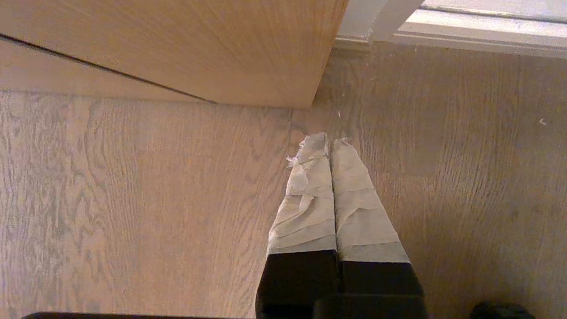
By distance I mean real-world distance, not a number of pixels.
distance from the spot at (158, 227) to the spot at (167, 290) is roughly 11.6 centimetres
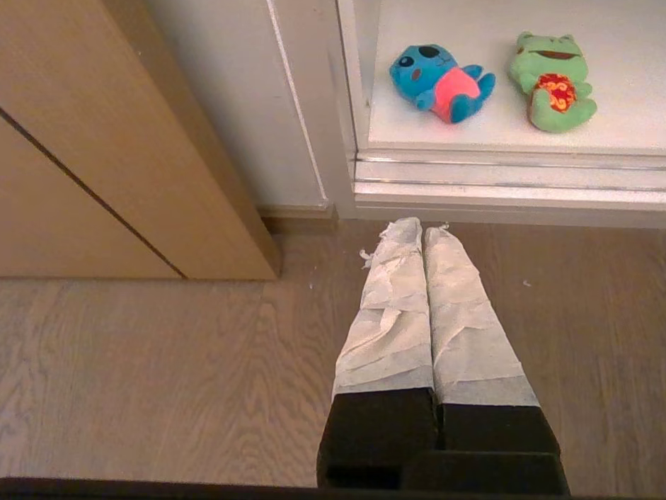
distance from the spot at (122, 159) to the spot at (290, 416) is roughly 41.0 centimetres
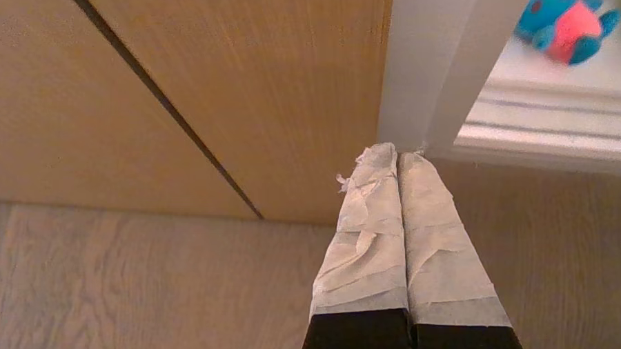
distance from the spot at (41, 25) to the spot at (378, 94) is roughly 19.1 centimetres
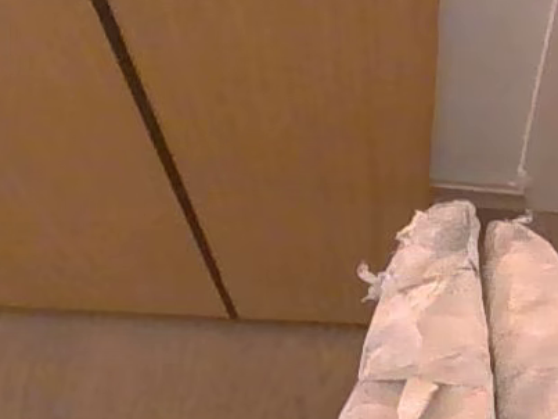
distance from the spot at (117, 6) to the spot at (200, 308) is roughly 34.7 centimetres
